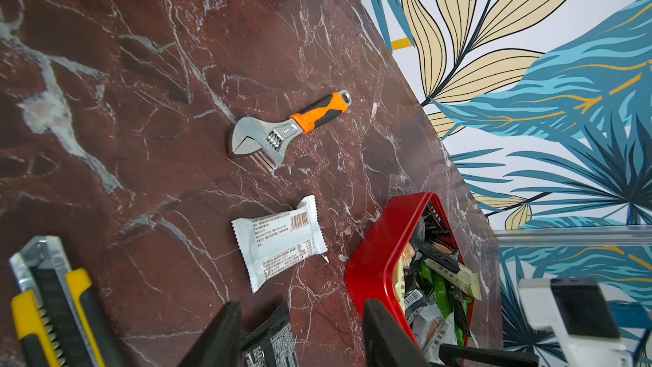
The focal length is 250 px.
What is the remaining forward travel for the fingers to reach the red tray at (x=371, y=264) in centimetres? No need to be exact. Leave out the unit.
13
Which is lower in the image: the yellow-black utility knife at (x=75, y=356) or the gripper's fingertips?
the yellow-black utility knife at (x=75, y=356)
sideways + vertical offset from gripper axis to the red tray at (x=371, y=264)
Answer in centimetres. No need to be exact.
right by 8, down by 12
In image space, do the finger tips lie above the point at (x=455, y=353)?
yes
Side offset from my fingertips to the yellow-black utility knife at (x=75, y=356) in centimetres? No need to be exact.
left by 12
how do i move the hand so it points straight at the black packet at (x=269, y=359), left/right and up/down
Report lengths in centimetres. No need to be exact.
left by 2, down by 12
